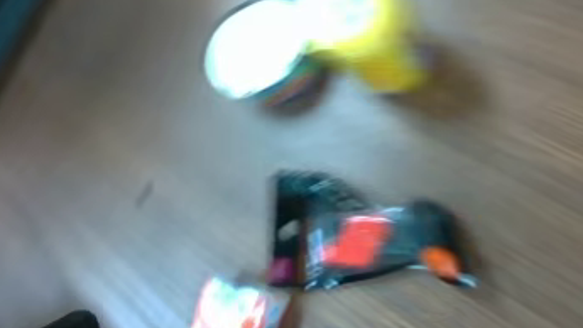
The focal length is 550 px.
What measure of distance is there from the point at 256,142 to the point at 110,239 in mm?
150

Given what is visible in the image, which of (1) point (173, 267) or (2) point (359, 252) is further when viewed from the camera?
(1) point (173, 267)

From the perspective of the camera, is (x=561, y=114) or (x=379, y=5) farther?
(x=561, y=114)

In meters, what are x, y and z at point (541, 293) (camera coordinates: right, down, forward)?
(0.148, 0.077, 0.310)

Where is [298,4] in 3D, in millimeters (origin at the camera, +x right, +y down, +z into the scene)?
(6, -126, 429)

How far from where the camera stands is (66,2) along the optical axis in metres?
0.556

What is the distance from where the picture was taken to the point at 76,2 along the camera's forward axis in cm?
55.0

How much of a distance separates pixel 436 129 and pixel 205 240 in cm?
19.3

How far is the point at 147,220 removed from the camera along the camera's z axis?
459 mm

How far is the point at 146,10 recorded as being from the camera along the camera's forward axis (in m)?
0.505

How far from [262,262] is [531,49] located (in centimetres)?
23.6

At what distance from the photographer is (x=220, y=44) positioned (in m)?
0.418

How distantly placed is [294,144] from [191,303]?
141mm

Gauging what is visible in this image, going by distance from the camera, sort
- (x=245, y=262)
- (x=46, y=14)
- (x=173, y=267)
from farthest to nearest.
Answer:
(x=46, y=14) > (x=173, y=267) > (x=245, y=262)

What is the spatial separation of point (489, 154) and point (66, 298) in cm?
35.9

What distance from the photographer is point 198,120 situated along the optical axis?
0.454 m

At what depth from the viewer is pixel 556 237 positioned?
31.1 cm

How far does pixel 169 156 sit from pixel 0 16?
243 mm

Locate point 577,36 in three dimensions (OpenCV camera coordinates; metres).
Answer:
(0.182, -0.081, 0.324)

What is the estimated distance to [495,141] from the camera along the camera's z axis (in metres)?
0.338

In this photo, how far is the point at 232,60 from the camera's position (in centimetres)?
41.0

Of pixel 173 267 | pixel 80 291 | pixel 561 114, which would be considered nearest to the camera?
pixel 561 114

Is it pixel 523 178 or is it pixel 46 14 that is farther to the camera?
pixel 46 14
